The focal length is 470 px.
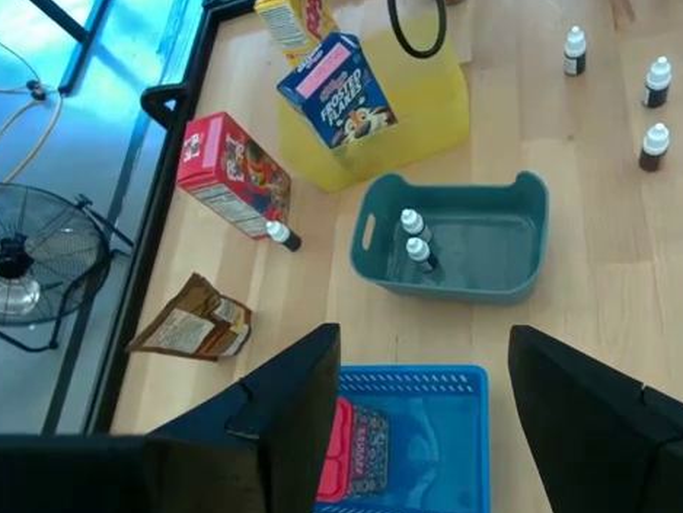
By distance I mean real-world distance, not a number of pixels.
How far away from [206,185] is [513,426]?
1.076ft

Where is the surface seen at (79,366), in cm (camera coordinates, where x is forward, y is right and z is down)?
(180.4, -96.1, 40.6)

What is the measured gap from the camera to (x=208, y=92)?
673 mm

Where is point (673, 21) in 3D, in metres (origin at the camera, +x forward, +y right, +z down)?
(0.417, 0.313, -0.222)

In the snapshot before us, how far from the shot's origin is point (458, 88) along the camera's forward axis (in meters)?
0.425

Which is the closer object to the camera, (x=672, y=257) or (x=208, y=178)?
(x=672, y=257)

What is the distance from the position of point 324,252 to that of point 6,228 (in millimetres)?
1562

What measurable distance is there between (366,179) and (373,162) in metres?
0.027

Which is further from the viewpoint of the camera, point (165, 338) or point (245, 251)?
point (245, 251)

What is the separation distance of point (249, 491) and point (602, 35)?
532 mm

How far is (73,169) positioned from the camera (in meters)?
2.378

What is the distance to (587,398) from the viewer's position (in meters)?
0.069

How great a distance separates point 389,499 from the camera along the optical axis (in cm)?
36.0

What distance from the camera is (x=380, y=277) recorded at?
422 mm

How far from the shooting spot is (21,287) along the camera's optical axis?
1649 mm

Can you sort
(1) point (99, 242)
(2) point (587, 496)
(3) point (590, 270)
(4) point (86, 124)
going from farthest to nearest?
(4) point (86, 124) > (1) point (99, 242) > (3) point (590, 270) > (2) point (587, 496)

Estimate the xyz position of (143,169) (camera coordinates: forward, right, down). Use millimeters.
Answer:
(2162, -871, -384)

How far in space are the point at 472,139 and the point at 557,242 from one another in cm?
14.0

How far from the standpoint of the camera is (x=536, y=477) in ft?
1.068

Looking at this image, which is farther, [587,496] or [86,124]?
[86,124]

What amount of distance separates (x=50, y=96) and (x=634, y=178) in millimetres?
3142

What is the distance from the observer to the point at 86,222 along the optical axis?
166.0 centimetres

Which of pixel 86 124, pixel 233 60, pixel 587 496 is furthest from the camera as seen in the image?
pixel 86 124
